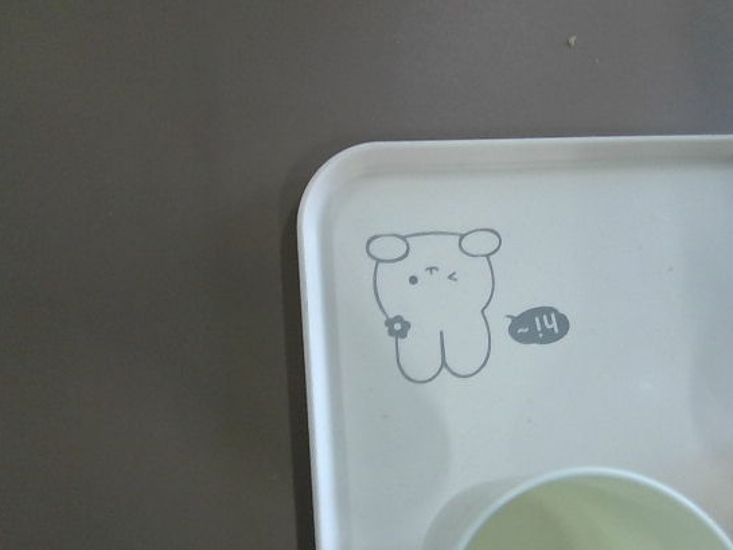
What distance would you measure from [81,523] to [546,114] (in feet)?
0.845

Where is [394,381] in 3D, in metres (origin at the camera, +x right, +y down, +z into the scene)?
(0.012, 0.044, 0.261)

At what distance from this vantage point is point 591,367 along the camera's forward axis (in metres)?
0.276

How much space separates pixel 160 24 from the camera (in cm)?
26.0

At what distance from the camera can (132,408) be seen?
0.799 feet

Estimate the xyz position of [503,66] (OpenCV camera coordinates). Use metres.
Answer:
(0.063, -0.095, 0.285)

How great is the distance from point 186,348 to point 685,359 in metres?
0.221

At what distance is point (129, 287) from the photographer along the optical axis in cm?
24.8

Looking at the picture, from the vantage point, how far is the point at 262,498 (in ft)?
0.813

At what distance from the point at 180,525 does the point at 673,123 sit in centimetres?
28.2

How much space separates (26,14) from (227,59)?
7.9 cm

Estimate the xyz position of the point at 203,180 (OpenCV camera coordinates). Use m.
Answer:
(-0.066, -0.038, 0.257)

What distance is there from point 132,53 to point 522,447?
231mm

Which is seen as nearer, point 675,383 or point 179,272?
point 179,272

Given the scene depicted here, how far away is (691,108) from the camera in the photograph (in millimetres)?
299

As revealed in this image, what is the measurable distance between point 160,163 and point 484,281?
14.4cm

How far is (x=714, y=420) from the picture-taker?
28.3 cm

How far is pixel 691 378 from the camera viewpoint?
0.930 feet

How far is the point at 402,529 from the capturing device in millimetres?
255

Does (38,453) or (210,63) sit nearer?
(38,453)
